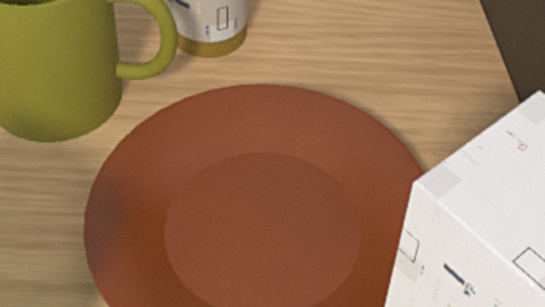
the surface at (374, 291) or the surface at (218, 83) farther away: The surface at (218, 83).
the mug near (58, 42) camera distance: 52.4 cm.
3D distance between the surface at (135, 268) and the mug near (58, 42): 12.6 cm.
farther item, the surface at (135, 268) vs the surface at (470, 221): The surface at (135, 268).
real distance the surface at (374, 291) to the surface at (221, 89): 15.9 cm.
